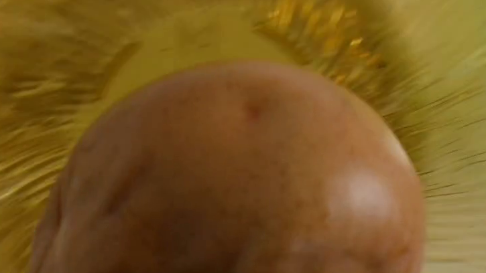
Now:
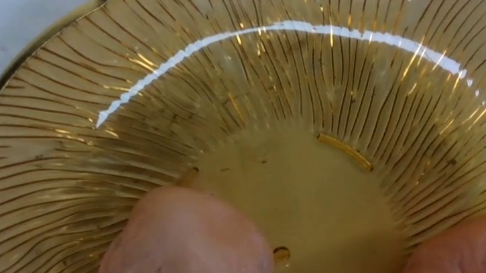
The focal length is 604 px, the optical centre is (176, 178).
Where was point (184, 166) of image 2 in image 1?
[122, 43]
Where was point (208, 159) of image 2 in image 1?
[148, 37]
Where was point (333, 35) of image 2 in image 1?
out of view
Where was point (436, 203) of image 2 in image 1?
[373, 103]
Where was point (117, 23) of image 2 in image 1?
out of view
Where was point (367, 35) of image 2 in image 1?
out of view
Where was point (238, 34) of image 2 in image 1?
out of view
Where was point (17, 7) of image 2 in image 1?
out of view
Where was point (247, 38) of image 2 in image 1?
out of view
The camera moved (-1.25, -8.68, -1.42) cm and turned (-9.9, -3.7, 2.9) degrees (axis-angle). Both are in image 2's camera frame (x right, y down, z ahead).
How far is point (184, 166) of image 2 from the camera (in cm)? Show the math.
In image 1: (122, 43)
Lens distortion: small
Without the rotation = (122, 43) rotated by (9.9, 3.7, -2.9) degrees = (149, -69)
Disparity in y = -69 - 166 = -235 px
Pixels from centre = -69 - 178 = -247 px
Depth = (focal length * move down - pixels from centre * move ahead) / disparity = (604 * (-8.68) - (-247) * (-1.42)) / (-235) = (-5242.72 - 350.74) / (-235) = -5593.46 / (-235) = 23.8 cm
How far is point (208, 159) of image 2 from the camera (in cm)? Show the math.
In image 1: (148, 37)
Lens distortion: small
Without the rotation = (148, 37) rotated by (9.9, 3.7, -2.9) degrees = (176, -78)
Disparity in y = -78 - 159 = -237 px
Pixels from centre = -78 - 178 = -256 px
Depth = (focal length * move down - pixels from centre * move ahead) / disparity = (604 * (-8.68) - (-256) * (-1.42)) / (-237) = (-5242.72 - 363.52) / (-237) = -5606.24 / (-237) = 23.7 cm
